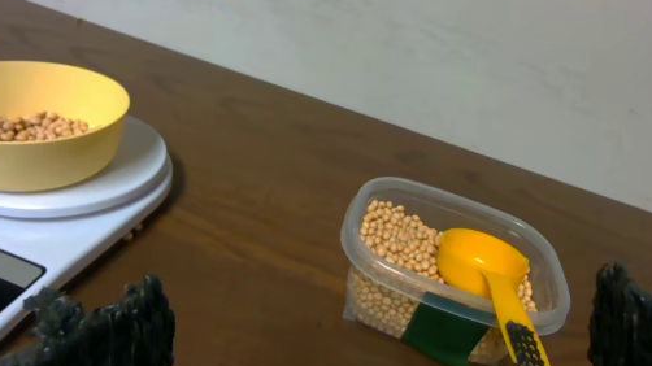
Looking down the gripper's axis, the fingertips are behind the yellow scoop by 0.165 metres.
Moving straight along its axis, the tool tip reaches the level of the white scale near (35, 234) after 0.149 metres.
Ignoring sideways offset, the pale yellow bowl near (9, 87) is ahead of the fingertips along the approach axis by 0.234 metres.
The TCP must translate sideways to align with the white scale, by 0.215 metres left.
Measured against the claw, the pale yellow bowl lies left.
Aligning the TCP with the yellow scoop requires a shift to the right.
